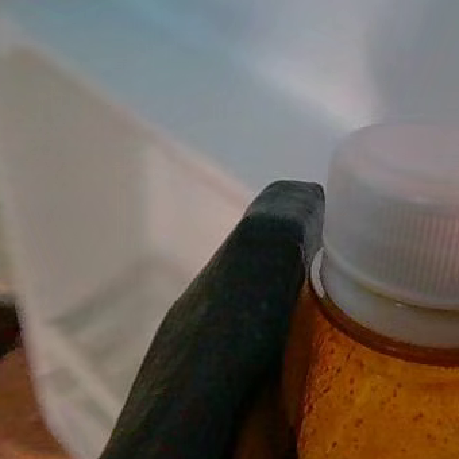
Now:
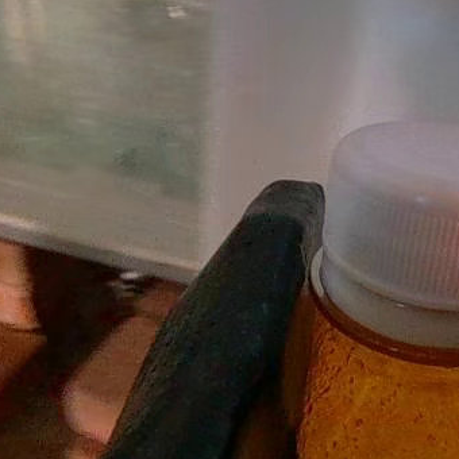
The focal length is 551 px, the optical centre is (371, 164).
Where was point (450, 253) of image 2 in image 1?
moved
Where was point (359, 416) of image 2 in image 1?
moved
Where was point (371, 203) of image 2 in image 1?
moved
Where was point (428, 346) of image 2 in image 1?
moved
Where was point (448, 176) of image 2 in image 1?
moved
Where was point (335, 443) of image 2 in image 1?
moved
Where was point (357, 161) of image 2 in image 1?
moved
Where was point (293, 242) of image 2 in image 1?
on the gripper
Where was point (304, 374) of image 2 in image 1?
on the gripper
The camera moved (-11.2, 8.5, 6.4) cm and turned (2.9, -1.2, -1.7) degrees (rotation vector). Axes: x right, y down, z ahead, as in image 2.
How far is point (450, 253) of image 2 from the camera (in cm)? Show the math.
Same point in image 1: it moved, so can't triangulate
Depth by eye ≈ 6.0 cm
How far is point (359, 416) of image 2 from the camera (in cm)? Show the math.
Same point in image 1: it moved, so can't triangulate
Depth by eye ≈ 6.3 cm
